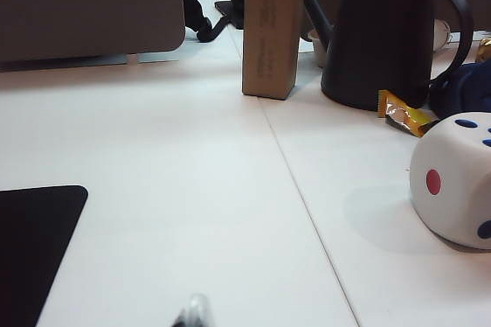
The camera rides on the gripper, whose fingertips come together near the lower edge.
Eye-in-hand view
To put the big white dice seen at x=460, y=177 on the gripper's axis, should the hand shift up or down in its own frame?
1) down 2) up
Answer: 1
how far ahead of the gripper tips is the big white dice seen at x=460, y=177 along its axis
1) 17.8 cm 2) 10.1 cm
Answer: 1
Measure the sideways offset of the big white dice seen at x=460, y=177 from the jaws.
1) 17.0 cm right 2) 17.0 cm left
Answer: 1
